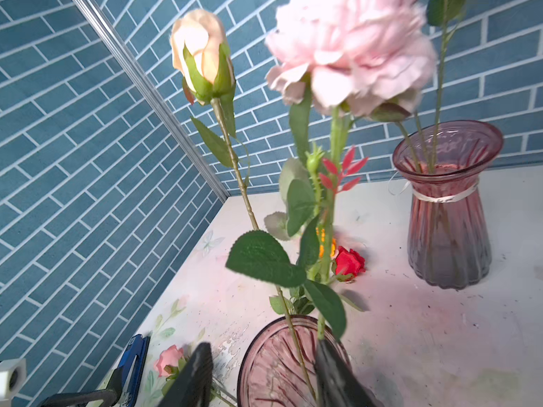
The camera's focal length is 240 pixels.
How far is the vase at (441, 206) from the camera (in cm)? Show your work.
Physical span ≈ 22.5 cm
Opposite edges: (434, 285), (450, 121)
Apparent span = √((450 − 434)² + (285 − 121)²) = 165 px
Depth = focal length × physical span / apparent span = 240 × 22.5 / 165 = 32.7 cm
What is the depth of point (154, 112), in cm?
78.3
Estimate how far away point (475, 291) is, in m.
0.35
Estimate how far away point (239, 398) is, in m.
0.20
